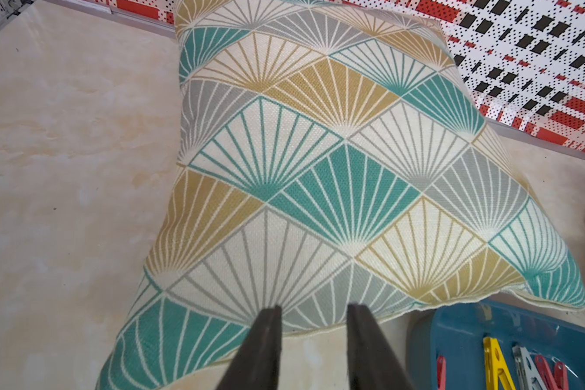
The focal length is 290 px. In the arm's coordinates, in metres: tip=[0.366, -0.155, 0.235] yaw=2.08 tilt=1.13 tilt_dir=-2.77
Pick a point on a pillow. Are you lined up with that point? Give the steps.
Pillow: at (349, 189)
Going straight down, the gripper lands at: (243, 366)
Offset right in the picture ≈ 0.049 m
Offset up in the picture ≈ 0.093 m
Picture right, in the arm's axes = (cos(yaw), sin(yaw)) = (cos(2.08), sin(2.08)) = (-0.487, 0.873)
Picture up, in the arm's axes = (-sin(yaw), cos(yaw)) = (-0.873, -0.487)
Move = offset right × picture right + offset up × picture up = 0.049 × (-0.487, 0.873) + 0.093 × (-0.873, -0.487) = (-0.105, -0.003) m
Goal = tip + move = (0.366, -0.155) + (-0.105, -0.003) = (0.261, -0.158) m
Length of the move = √((-0.105)² + (-0.003)²) = 0.105 m
Lined up (within 0.02 m)? 0.105 ≥ 0.02, so no
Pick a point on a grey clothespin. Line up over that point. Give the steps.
Grey clothespin: at (532, 383)
Going straight down, the gripper lands at: (243, 366)
Offset right in the picture ≈ 0.311 m
Offset up in the picture ≈ -0.013 m
Picture right, in the arm's axes = (cos(yaw), sin(yaw)) = (cos(2.08), sin(2.08)) = (-0.487, 0.873)
Picture up, in the arm's axes = (-sin(yaw), cos(yaw)) = (-0.873, -0.487)
Move = offset right × picture right + offset up × picture up = 0.311 × (-0.487, 0.873) + (-0.013) × (-0.873, -0.487) = (-0.140, 0.278) m
Goal = tip + move = (0.366, -0.155) + (-0.140, 0.278) = (0.226, 0.123) m
Length of the move = √((-0.140)² + 0.278²) = 0.311 m
Lined up already (within 0.02 m)? 0.311 ≥ 0.02, so no
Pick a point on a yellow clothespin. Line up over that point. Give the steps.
Yellow clothespin: at (497, 372)
Going straight down, the gripper lands at: (243, 366)
Offset right in the picture ≈ 0.274 m
Offset up in the picture ≈ -0.004 m
Picture right, in the arm's axes = (cos(yaw), sin(yaw)) = (cos(2.08), sin(2.08)) = (-0.487, 0.873)
Picture up, in the arm's axes = (-sin(yaw), cos(yaw)) = (-0.873, -0.487)
Move = offset right × picture right + offset up × picture up = 0.274 × (-0.487, 0.873) + (-0.004) × (-0.873, -0.487) = (-0.130, 0.241) m
Goal = tip + move = (0.366, -0.155) + (-0.130, 0.241) = (0.236, 0.086) m
Length of the move = √((-0.130)² + 0.241²) = 0.274 m
Lined up already (within 0.02 m)? 0.274 ≥ 0.02, so no
